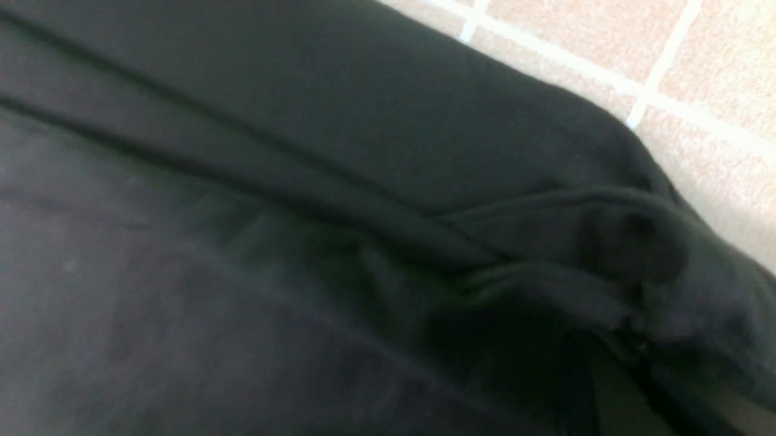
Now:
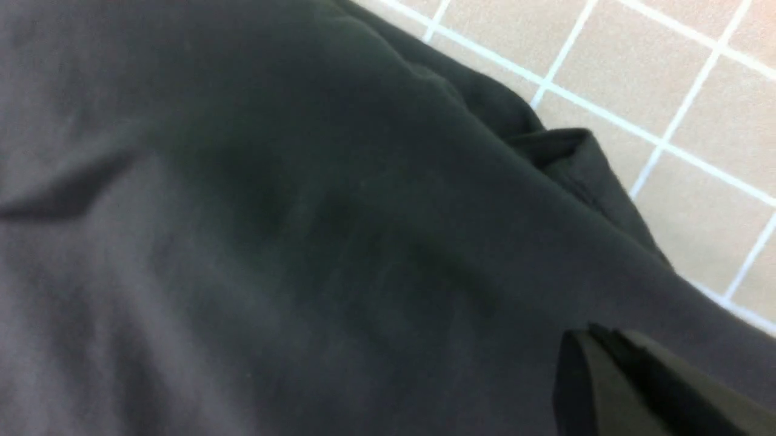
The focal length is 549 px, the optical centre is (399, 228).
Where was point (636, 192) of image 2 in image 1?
out of view
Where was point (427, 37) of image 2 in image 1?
[465, 34]
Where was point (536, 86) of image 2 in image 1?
[633, 98]
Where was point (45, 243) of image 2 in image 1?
out of view
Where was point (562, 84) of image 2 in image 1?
[673, 94]
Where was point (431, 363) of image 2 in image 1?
out of view
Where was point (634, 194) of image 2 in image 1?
out of view
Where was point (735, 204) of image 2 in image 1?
out of view
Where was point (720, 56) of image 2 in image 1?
out of view
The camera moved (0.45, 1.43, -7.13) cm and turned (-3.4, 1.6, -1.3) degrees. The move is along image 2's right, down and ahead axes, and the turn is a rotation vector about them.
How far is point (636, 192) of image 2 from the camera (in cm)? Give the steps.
In image 1: out of view, so can't triangulate
Depth: about 21.2 cm
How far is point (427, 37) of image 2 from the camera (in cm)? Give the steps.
In image 1: (465, 34)
Lens distortion: small
With the camera's turn undone = (465, 34) rotated by (3.4, -1.6, 1.3) degrees = (456, -1)
Parallax in y = -1 - 37 = -38 px
Pixels from centre = -1 - 228 = -229 px
Depth = (focal length * move down - pixels from centre * move ahead) / parallax = (549 * 1.43 - (-229) * (-7.13)) / (-38) = (785.07 - 1632.77) / (-38) = -847.7 / (-38) = 22.3 cm
